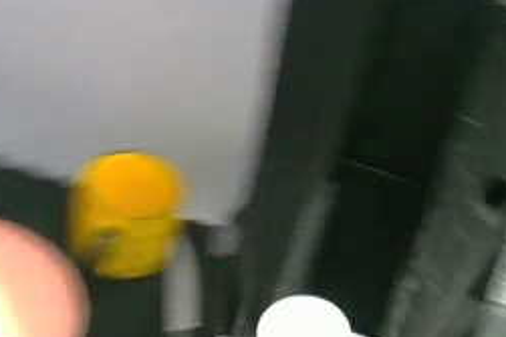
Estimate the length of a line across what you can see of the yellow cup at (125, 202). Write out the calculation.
True size ~ 11.1 cm
Edge pixels: (125, 152), (125, 277)
Size in the image = 277 - 152 = 125 px
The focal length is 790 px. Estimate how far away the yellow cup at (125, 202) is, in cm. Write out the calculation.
Distance from the camera = focal length * true size / size in the image = 790 * 11.1 / 125 = 70.2 cm
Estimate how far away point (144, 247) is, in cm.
69.9
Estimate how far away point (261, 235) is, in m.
0.159
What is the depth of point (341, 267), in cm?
19.7
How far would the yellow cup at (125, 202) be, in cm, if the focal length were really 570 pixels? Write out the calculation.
Distance from the camera = focal length * true size / size in the image = 570 * 11.1 / 125 = 50.6 cm
